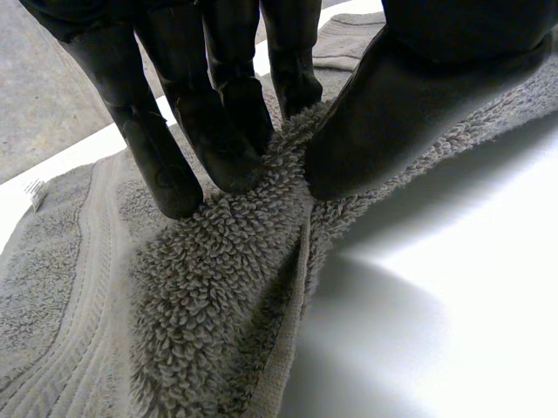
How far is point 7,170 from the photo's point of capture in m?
0.536

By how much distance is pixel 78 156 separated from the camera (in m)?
0.534

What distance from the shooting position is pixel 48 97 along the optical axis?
553 mm

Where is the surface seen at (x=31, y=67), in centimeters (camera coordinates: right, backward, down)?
(-38.8, -53.1, -22.7)

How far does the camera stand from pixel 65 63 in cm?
55.9

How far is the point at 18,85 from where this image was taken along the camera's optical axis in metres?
0.525

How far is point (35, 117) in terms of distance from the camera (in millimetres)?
547

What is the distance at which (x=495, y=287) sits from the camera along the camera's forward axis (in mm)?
152

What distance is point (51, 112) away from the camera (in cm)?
55.9

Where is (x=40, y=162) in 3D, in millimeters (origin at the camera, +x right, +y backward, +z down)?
(-397, -563, -82)

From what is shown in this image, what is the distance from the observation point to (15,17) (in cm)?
50.8
